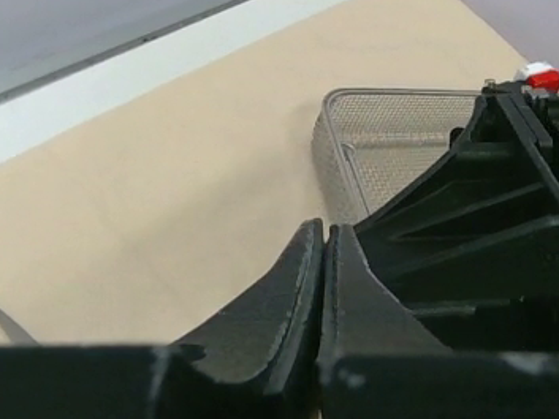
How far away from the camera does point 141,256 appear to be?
50.6 cm

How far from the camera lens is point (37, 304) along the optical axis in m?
0.47

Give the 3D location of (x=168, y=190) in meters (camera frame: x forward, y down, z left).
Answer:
(0.541, -0.017, 0.092)

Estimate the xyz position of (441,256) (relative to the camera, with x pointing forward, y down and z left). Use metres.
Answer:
(0.166, 0.013, -0.044)

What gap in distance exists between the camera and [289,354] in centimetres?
7.5

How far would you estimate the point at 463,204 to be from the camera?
0.19 metres

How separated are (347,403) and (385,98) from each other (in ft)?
1.90

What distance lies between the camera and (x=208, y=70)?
2.027ft

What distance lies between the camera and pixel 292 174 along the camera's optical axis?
1.913 ft

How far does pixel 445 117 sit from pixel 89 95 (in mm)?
354

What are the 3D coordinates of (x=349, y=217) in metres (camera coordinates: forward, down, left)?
(0.516, 0.006, -0.059)

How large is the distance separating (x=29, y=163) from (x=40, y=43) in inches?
4.95

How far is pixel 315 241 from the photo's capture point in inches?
5.11

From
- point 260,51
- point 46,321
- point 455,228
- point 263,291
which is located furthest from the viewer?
point 260,51

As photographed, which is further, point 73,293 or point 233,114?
point 233,114

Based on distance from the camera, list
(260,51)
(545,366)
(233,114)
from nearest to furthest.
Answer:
(545,366)
(233,114)
(260,51)

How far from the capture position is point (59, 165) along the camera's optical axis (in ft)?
1.73

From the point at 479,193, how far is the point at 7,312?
1.220ft

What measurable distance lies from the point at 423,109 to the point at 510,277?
0.49 m

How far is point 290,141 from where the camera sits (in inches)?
23.69

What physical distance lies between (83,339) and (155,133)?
0.19 m

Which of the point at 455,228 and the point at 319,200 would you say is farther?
the point at 319,200

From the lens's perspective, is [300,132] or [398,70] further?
[398,70]
